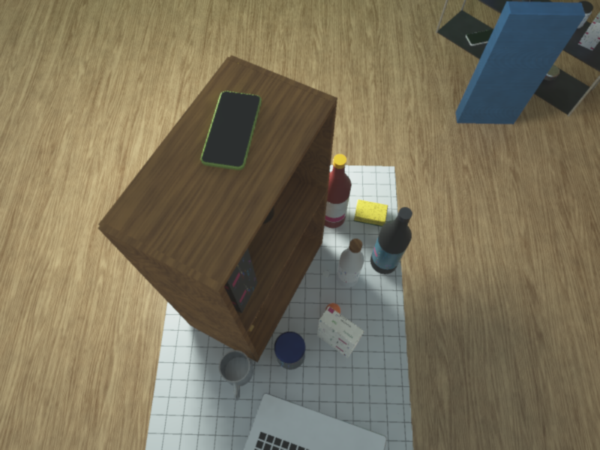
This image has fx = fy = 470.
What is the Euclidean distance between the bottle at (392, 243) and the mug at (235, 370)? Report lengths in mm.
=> 501
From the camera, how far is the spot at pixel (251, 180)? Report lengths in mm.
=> 708
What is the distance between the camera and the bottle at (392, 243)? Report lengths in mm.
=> 1111
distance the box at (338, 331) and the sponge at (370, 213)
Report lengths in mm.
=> 408
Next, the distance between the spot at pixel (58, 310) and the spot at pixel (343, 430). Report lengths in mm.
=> 1323
